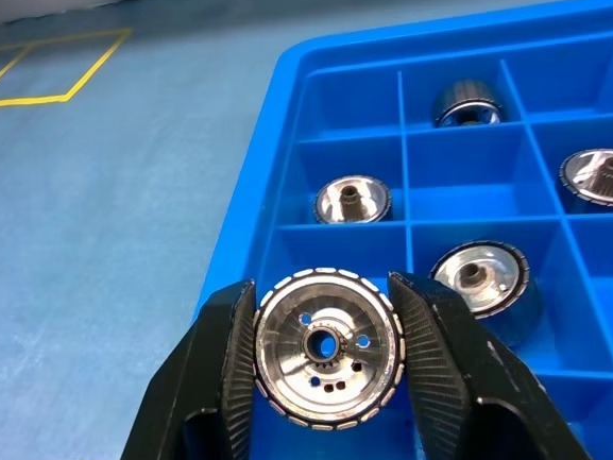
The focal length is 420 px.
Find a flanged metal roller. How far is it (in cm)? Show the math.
Position in the image: (328, 331)
Opposite edges: (329, 268), (329, 429)
Apparent span = 429 − 268 = 161 px
True span ≈ 3.8 cm
Distance from the camera = focal length × true span ÷ apparent span = 420 × 3.8 ÷ 161 = 9.9 cm
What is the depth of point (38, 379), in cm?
20.5
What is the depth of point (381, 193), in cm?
19.2
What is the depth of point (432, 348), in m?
0.077
